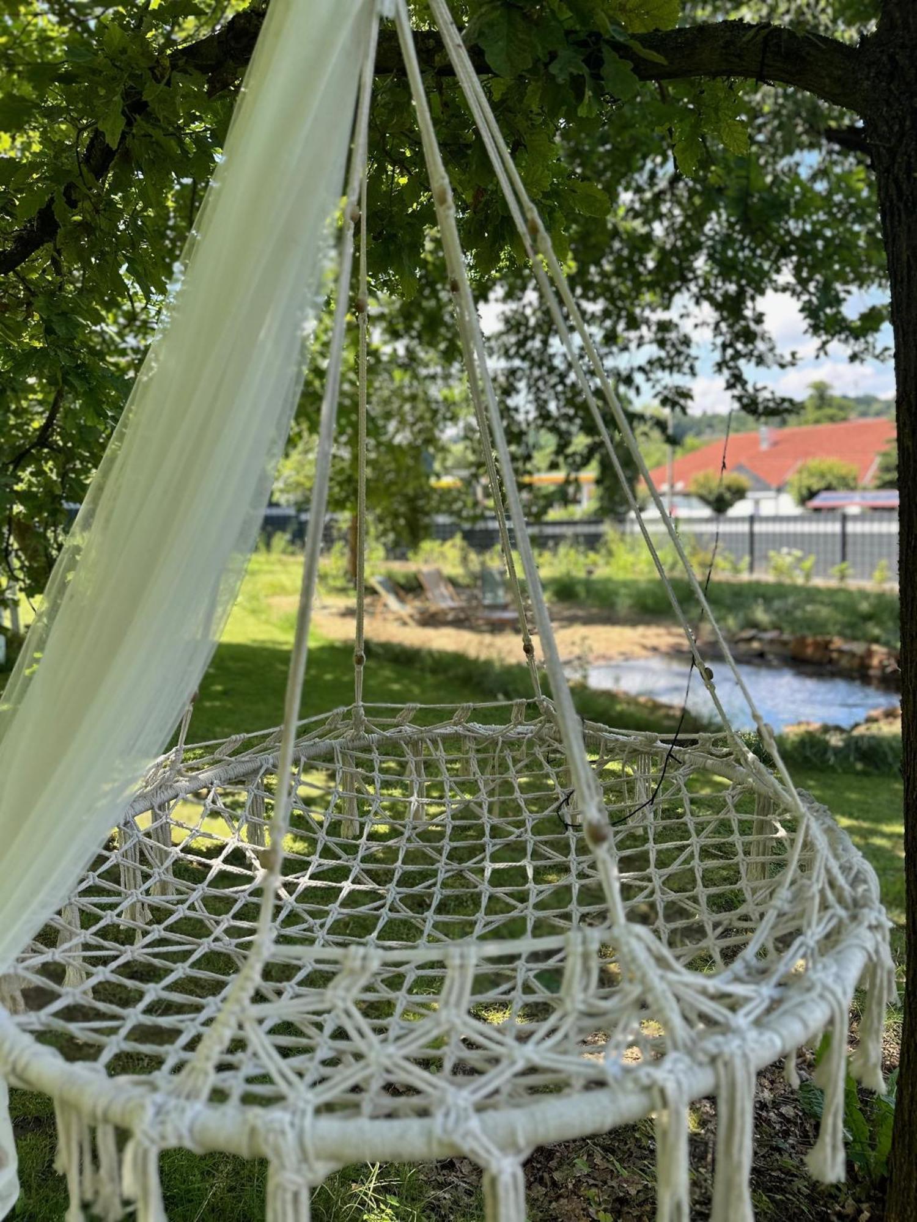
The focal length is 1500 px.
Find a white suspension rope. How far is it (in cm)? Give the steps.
Location: (301, 635)
Endpoints: (198, 1090), (374, 12)
Span in the image = √((374 − 198)² + (1090 − 12)²) = 1092 px
True span ≈ 103.2 cm
Distance = focal length × true span / span in the image = 1500 × 103.2 / 1092 = 141.8 cm
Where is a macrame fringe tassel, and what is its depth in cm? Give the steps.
Location: (832, 1101)
Endpoints: (825, 1181), (837, 996)
Span in the image = √((837 − 825)² + (1181 − 996)²) = 185 px
True span ≈ 17.3 cm
Distance = focal length × true span / span in the image = 1500 × 17.3 / 185 = 140.3 cm
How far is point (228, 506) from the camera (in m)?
1.53
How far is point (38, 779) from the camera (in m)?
1.57
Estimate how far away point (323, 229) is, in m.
1.54
